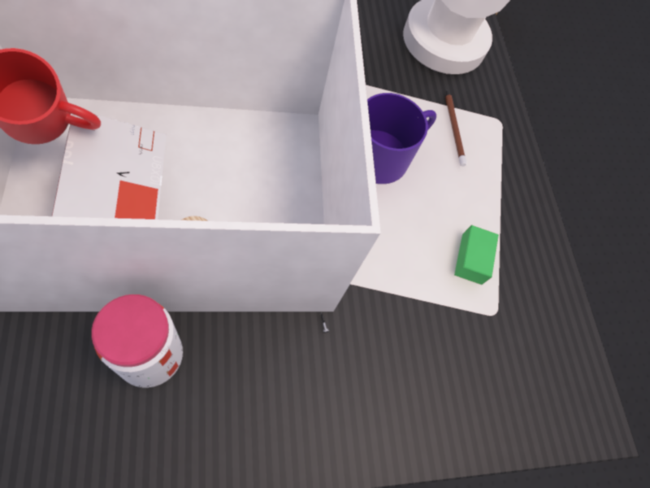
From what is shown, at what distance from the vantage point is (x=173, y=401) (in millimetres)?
532

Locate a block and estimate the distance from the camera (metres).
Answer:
(476, 254), 0.631 metres

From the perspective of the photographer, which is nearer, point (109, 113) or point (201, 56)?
point (201, 56)

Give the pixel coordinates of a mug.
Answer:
[396, 132]

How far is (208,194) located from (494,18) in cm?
60.7

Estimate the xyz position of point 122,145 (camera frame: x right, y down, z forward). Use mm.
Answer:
(-229, -111, 560)

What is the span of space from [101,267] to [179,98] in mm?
318

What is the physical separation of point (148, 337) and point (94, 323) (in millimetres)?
48

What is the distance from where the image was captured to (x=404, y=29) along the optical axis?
0.815 m

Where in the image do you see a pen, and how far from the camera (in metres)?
[456,129], 0.740 metres

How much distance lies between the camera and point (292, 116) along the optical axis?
710 mm

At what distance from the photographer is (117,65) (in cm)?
61.5

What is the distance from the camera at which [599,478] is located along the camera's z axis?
1273 millimetres

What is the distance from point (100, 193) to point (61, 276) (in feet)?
0.354

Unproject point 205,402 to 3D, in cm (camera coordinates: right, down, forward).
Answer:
(-12.9, 17.1, 53.7)

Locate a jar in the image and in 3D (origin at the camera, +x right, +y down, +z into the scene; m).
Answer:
[137,340], at (-0.166, 0.085, 0.439)

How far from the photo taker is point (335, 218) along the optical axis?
1.854 feet

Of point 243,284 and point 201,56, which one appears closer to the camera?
point 243,284

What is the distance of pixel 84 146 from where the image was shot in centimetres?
53.6

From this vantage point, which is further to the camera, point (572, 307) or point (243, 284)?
point (572, 307)

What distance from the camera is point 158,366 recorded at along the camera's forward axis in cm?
46.9
